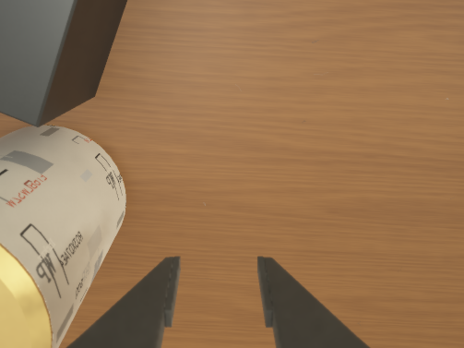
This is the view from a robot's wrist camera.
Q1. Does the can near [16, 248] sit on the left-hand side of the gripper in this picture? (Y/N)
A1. Y

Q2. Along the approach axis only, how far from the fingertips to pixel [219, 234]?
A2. Close to 0.096 metres.

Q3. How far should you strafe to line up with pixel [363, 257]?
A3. Looks like 0.078 metres to the right.

